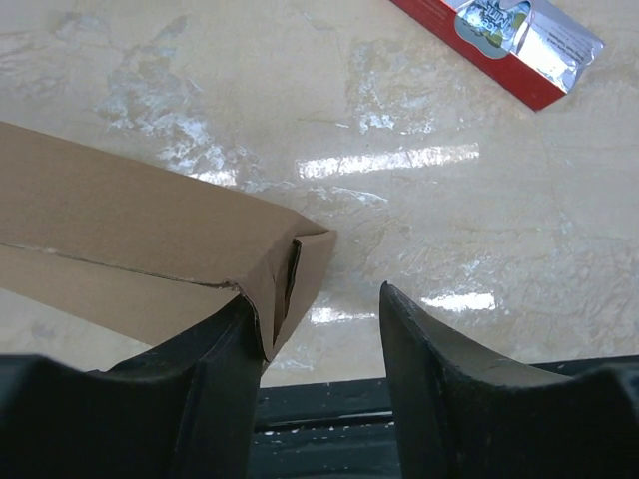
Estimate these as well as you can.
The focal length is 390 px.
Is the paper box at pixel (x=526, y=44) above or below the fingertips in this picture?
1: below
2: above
2: above

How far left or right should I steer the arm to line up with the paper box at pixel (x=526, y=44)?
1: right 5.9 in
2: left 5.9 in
1: right 5.9 in

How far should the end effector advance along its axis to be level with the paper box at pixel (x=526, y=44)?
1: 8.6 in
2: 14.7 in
1: 8.6 in

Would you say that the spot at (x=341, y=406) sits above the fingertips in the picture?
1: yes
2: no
2: no

